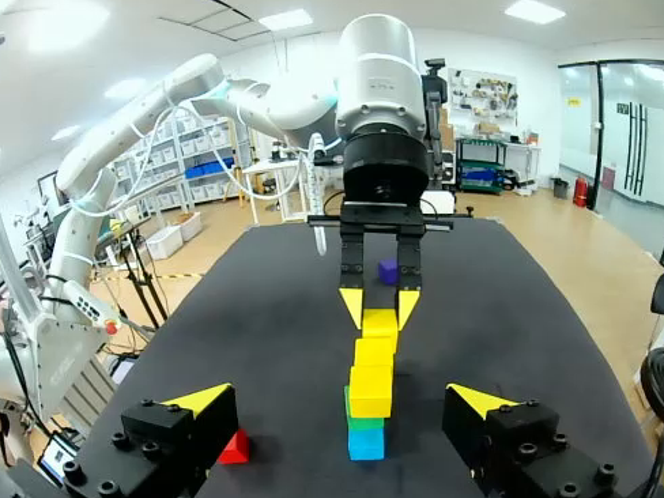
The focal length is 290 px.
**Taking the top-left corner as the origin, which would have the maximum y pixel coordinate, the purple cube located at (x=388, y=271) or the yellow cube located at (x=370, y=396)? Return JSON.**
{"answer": "the yellow cube"}

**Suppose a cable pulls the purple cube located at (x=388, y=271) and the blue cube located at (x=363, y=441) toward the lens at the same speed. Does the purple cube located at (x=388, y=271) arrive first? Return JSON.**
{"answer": "no"}

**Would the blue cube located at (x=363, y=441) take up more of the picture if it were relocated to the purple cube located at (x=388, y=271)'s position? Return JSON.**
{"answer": "no"}

